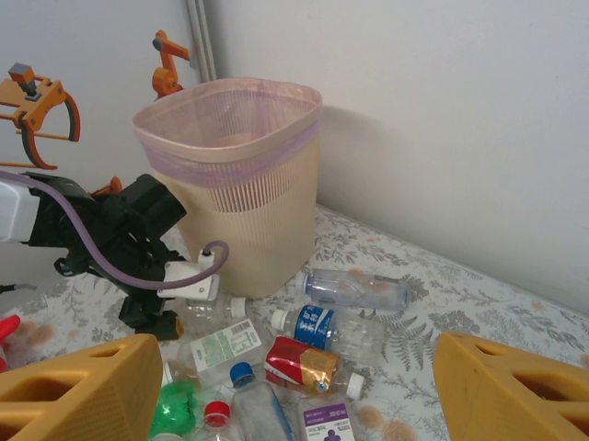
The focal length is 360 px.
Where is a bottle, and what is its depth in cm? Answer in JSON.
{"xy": [342, 288], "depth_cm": 58.3}
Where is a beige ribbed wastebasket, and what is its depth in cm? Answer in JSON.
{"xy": [207, 129], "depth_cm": 66.7}
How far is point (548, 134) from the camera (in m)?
0.52
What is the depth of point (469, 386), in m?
0.08
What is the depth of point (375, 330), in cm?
52.9
